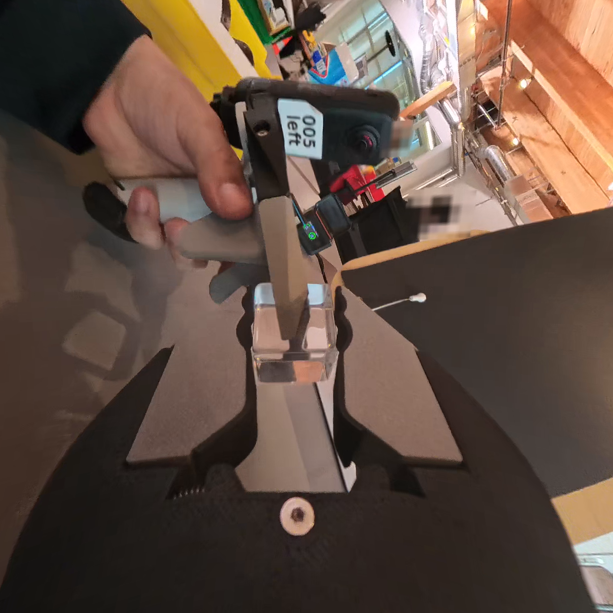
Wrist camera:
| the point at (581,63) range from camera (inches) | 147.3 |
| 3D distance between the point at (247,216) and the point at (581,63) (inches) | 224.0 |
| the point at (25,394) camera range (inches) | 5.1 |
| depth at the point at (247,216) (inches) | 5.7 |
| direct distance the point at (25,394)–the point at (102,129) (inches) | 5.6 |
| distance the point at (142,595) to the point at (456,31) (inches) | 255.2 |
